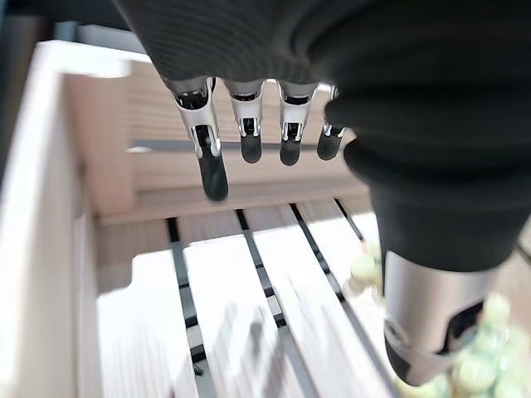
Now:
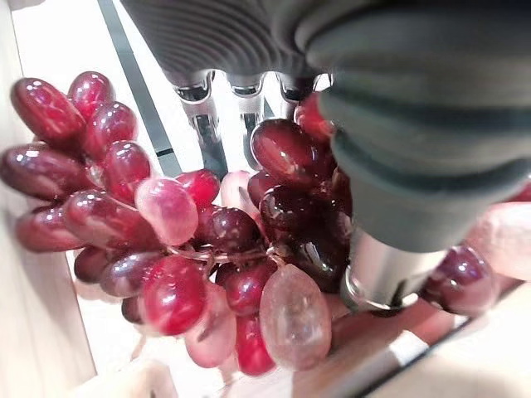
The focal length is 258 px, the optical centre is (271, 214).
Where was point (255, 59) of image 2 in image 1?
on the gripper
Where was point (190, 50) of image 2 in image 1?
on the gripper
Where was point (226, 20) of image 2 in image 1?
on the gripper
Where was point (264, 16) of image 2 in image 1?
on the gripper
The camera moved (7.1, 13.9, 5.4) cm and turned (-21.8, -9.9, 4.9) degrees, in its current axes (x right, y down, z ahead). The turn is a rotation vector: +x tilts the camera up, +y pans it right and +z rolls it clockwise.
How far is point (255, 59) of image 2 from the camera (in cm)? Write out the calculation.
Match in image 1: it moves with the camera, so can't triangulate
Depth by eye: about 7.5 cm
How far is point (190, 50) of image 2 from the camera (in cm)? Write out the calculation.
Match in image 1: it moves with the camera, so can't triangulate
Depth by eye: about 7.3 cm
